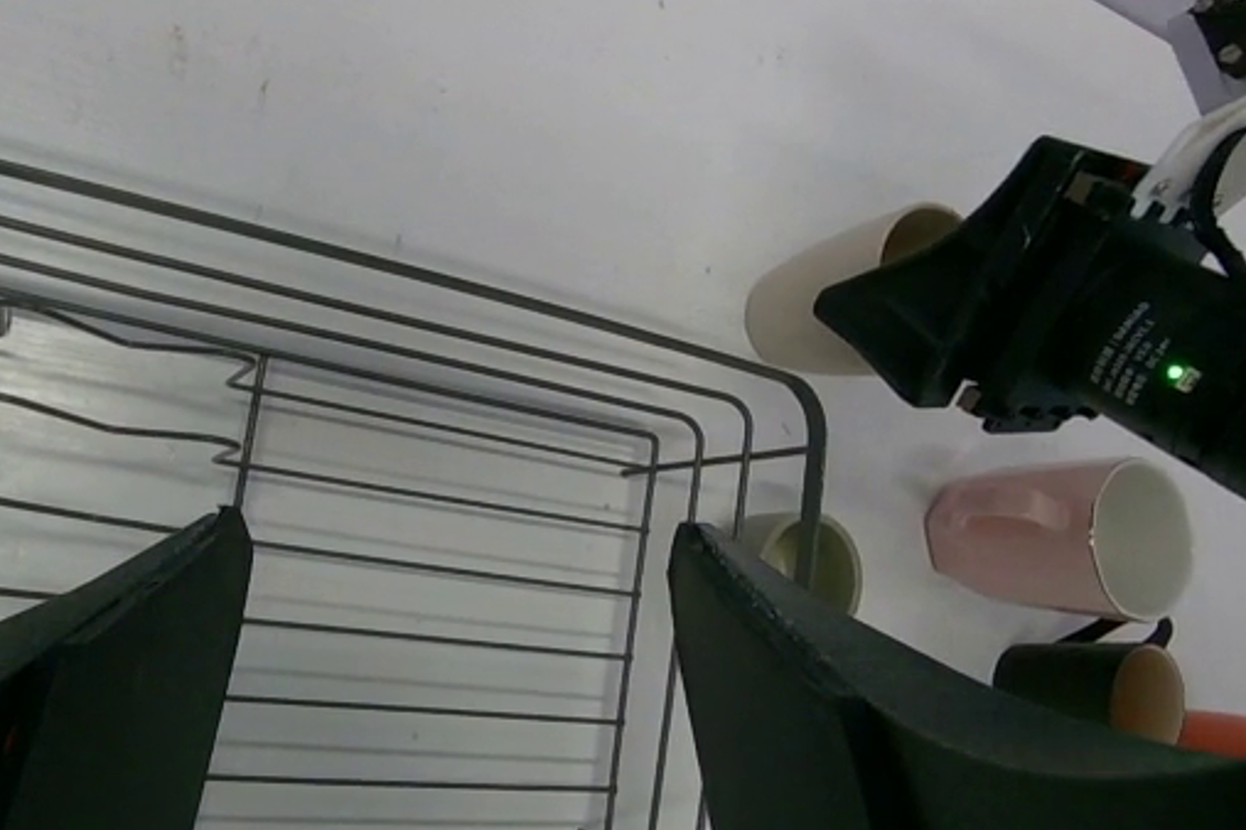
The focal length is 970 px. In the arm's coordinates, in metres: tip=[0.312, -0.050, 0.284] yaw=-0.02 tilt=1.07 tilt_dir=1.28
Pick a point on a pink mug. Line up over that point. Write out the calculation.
Pink mug: pixel (1092, 539)
Where the gripper would land: (191, 535)
Offset right in the picture ~ 0.401 m
Offset up in the picture ~ 0.005 m
Picture right, in the arm's axes = (cos(yaw), sin(yaw)) = (cos(-0.02), sin(-0.02)) = (1.000, -0.020)
Picture up, in the arm's axes = (-sin(yaw), cos(yaw)) = (0.020, 1.000)
Move = offset right * picture right + offset up * picture up = 0.401 * (1.000, -0.020) + 0.005 * (0.020, 1.000) = (0.401, -0.003) m
Goal = tip + move = (0.312, -0.050) + (0.401, -0.003) = (0.713, -0.053) m
Length of the move = sqrt(0.401**2 + (-0.003)**2) = 0.401 m
Lined up already (within 0.02 m)? 0.401 >= 0.02, so no
